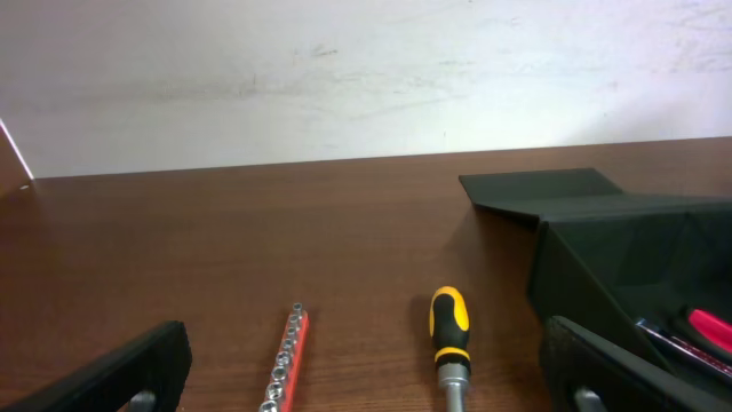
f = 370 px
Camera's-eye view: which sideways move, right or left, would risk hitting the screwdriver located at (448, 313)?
right
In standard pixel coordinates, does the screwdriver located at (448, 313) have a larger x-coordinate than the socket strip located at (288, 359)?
yes
